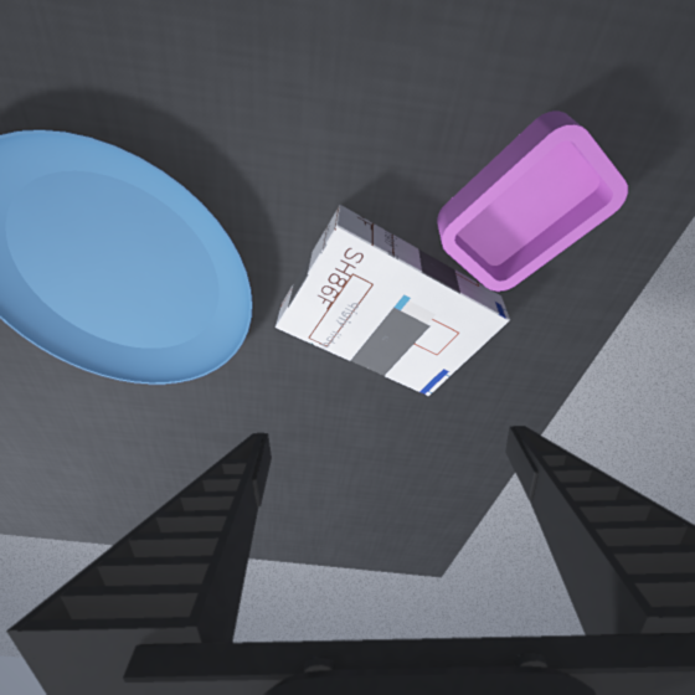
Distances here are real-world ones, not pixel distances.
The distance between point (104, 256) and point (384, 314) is 18.3 cm.
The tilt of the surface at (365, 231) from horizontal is 90°.
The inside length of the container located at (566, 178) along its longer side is 7.1 cm.
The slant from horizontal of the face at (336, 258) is 0°.
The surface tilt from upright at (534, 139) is 1°.
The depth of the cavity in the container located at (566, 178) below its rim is 1.8 cm.
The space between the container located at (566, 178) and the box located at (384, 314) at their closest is 1.0 cm.
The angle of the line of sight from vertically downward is 42°.
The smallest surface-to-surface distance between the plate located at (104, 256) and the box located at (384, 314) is 1.8 cm.
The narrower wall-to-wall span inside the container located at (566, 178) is 4.5 cm.
